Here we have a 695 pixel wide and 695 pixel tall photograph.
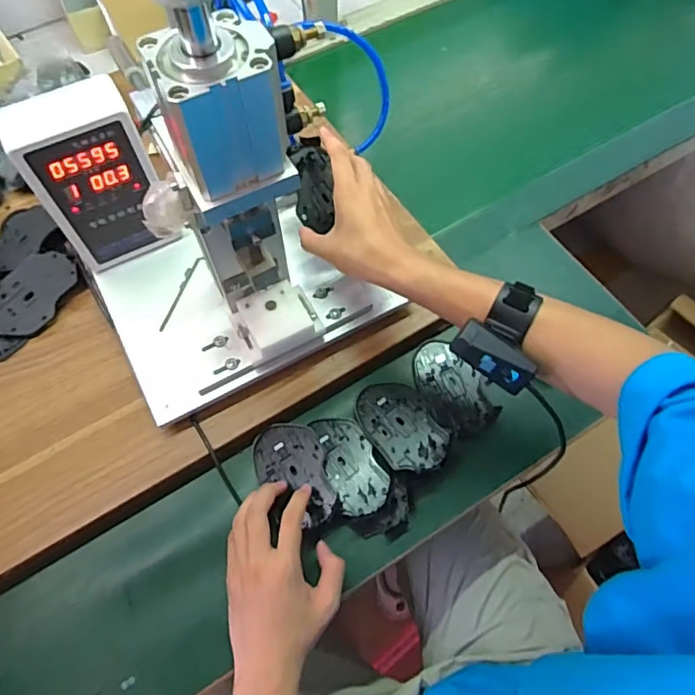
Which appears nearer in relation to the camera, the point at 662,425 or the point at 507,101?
the point at 662,425

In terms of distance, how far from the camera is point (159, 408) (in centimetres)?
54.8

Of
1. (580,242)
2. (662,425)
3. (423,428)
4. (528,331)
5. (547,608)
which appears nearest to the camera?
(662,425)

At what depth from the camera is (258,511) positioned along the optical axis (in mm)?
495

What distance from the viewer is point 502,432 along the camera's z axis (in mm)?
583

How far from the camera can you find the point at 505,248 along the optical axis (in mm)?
690

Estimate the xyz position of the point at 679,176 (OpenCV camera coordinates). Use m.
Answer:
(0.744, -0.384, 1.222)

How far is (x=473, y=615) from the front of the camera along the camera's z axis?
66.2 centimetres

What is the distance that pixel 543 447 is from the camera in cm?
57.5

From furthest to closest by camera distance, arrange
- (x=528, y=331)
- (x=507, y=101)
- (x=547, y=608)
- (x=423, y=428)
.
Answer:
(x=507, y=101) > (x=547, y=608) > (x=423, y=428) > (x=528, y=331)

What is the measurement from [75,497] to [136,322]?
186 mm

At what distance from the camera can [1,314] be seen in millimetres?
608

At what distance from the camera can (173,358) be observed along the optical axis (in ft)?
1.877

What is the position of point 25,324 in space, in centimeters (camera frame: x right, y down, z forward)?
(-36.0, -2.6, 60.9)

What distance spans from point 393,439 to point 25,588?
0.377 meters

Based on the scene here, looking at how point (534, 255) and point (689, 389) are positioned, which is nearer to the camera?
point (689, 389)

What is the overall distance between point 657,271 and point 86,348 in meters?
1.454

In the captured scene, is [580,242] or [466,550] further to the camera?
[580,242]

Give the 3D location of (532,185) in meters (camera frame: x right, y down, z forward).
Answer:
(0.243, -0.212, 0.715)

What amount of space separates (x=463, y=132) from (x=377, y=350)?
35.8 centimetres

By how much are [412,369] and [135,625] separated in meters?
0.379

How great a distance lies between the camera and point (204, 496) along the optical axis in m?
0.554

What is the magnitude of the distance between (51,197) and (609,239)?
1.440 m
